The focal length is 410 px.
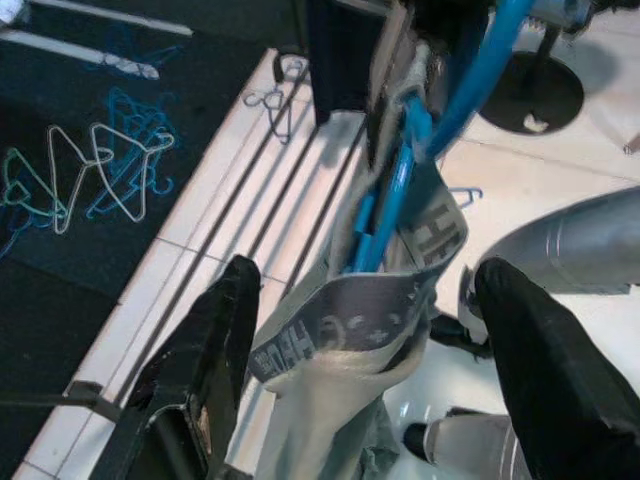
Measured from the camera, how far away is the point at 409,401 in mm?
872

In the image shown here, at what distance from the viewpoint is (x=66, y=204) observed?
1.078 meters

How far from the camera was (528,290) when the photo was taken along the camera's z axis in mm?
88

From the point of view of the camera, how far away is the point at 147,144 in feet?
3.779

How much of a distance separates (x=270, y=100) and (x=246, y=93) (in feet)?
0.260

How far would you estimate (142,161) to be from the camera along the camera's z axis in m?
1.127

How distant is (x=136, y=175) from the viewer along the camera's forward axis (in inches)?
43.66

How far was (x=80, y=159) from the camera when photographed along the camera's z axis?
3.726 feet

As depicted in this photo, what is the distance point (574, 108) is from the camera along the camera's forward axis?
1178 mm

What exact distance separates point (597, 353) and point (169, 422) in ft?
0.239

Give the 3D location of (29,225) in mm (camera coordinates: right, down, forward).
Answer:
(-770, -40, 1056)

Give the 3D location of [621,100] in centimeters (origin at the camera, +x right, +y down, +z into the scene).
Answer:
(86.3, -40.7, 117.1)

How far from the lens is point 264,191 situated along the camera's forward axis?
1.097m

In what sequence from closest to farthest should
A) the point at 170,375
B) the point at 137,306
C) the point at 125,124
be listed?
1. the point at 170,375
2. the point at 137,306
3. the point at 125,124

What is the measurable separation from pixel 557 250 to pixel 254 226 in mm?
778

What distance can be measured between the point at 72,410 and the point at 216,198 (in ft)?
1.913

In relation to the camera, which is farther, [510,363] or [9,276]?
[9,276]

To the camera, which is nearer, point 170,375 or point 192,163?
point 170,375

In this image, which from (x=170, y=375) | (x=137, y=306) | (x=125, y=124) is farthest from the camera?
(x=125, y=124)

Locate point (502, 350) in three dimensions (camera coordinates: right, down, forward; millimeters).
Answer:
(40, 25, 91)

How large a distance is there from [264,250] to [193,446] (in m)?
0.968

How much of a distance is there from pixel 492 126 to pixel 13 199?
136.7 cm
